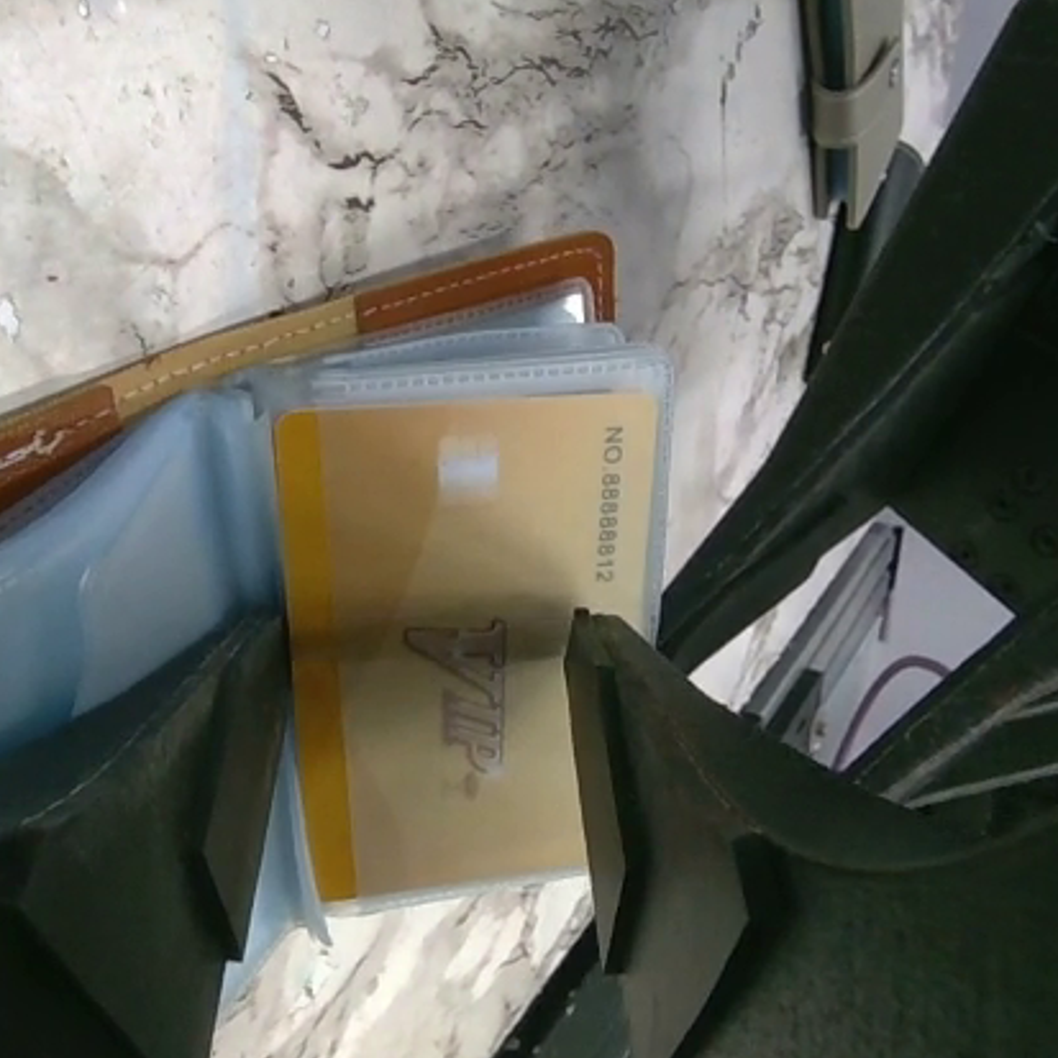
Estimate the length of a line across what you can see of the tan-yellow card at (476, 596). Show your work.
Real size ≈ 7.4 cm
Edge pixels: (465, 404), (493, 880)
Size in the image = √((493 - 465)² + (880 - 404)²) = 477 px
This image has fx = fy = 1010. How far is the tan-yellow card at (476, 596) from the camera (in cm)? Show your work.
Depth = focal length × real size / size in the image = 1010 × 7.4 / 477 = 15.7 cm
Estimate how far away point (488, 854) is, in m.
0.15
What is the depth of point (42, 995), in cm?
6.6
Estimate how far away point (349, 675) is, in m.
0.15
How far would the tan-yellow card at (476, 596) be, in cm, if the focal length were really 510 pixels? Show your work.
Depth = focal length × real size / size in the image = 510 × 7.4 / 477 = 7.9 cm
